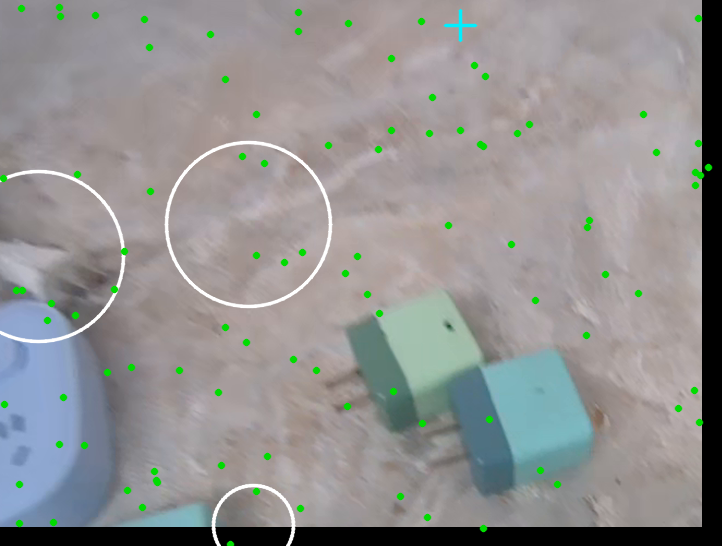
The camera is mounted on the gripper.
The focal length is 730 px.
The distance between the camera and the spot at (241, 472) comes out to 30 cm.
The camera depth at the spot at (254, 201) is 40 cm.
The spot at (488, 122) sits 40 cm from the camera.
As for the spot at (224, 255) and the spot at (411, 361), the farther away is the spot at (224, 255).
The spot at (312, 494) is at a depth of 29 cm.
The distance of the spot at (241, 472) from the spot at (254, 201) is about 14 cm.
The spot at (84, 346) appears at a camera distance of 33 cm.
